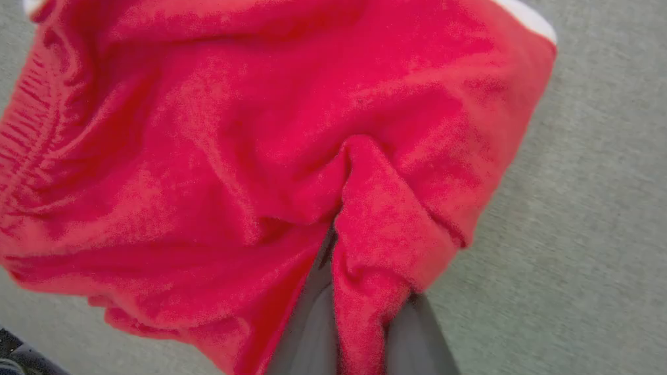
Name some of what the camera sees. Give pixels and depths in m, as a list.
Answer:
- crumpled bright-red sports-fabric garment (206, 107): 0.119 m

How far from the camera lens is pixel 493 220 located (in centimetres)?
11.7

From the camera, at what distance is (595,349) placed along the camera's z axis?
0.359 feet

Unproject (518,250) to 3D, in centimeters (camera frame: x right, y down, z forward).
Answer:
(6.9, 2.4, 11.6)

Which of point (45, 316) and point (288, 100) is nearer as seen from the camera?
point (288, 100)

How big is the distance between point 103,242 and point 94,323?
48mm

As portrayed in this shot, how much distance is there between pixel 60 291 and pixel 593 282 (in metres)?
0.20

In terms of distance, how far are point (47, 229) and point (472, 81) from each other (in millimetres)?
161

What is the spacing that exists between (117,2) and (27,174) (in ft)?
0.24

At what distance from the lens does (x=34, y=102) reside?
0.13 m

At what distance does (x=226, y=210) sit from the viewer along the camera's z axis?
11.9cm

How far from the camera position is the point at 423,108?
0.318ft

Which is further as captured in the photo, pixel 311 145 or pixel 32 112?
pixel 32 112

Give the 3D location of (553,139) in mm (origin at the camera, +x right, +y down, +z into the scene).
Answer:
(85, -18, 117)

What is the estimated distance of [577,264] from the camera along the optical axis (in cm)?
11.3

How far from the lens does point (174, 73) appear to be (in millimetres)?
127

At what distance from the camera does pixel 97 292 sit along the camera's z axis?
0.409 feet
